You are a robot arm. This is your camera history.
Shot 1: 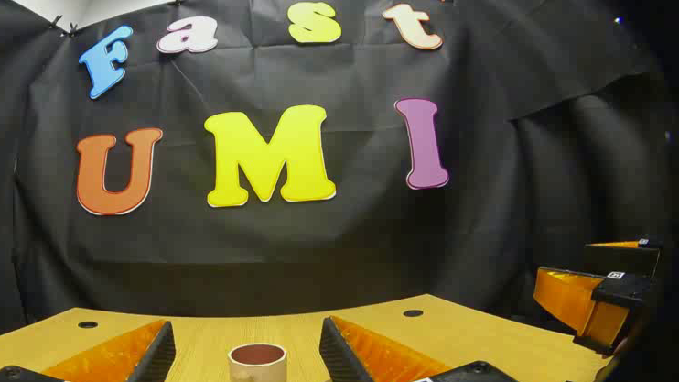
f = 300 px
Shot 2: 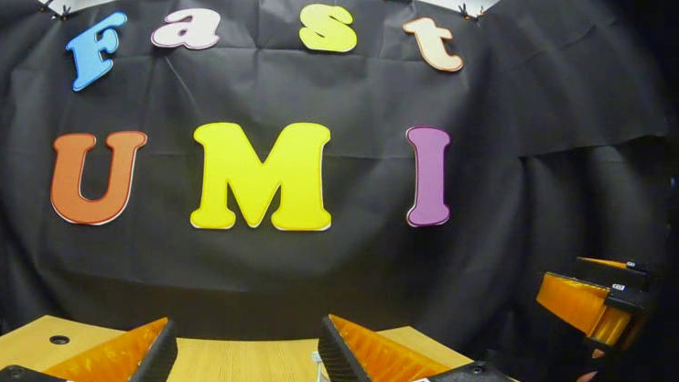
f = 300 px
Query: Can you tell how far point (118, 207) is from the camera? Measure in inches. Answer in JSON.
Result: {"value_in": 14.2}
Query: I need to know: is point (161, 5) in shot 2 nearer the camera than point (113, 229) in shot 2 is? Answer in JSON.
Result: {"value": false}
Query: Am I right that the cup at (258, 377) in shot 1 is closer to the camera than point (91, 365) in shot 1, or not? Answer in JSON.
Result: {"value": false}
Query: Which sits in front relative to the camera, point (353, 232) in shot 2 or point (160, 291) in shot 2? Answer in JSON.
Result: {"value": "point (160, 291) in shot 2"}
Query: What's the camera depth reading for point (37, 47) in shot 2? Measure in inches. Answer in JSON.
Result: {"value_in": 12.4}
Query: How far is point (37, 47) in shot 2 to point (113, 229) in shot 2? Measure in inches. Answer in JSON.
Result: {"value_in": 22.3}
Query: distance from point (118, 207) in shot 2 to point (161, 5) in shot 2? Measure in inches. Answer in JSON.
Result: {"value_in": 20.0}
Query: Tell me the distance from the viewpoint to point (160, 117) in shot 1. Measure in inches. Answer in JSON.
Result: {"value_in": 27.9}
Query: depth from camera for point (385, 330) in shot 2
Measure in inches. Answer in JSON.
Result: {"value_in": 19.6}
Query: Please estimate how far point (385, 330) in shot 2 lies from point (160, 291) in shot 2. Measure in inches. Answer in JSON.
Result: {"value_in": 16.2}
